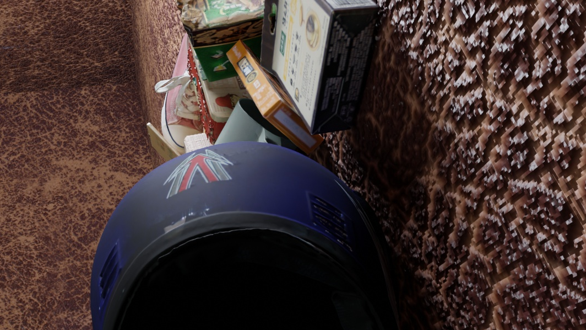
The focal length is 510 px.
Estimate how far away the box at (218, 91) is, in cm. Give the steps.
Opposite edges: (192, 46), (210, 143)
Actual size ≈ 14.1 cm
Size in the image = √((210 - 192)² + (143 - 46)²) = 99 px
Depth = focal length · actual size / size in the image = 510 · 14.1 / 99 = 72.6 cm
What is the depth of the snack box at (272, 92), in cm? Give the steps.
Opposite edges: (230, 49), (312, 152)
Actual size ≈ 14.5 cm
Size in the image = √((312 - 230)² + (152 - 49)²) = 132 px
Depth = focal length · actual size / size in the image = 510 · 14.5 / 132 = 56.0 cm
